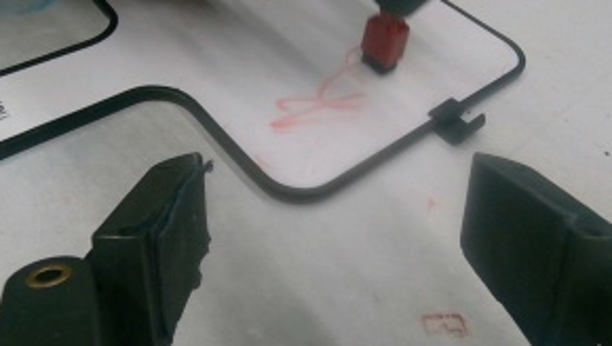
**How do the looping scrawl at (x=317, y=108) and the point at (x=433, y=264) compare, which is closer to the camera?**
The point at (x=433, y=264)

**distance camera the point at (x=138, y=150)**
0.171 m

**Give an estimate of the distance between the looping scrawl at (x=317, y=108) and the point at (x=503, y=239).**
0.115 m

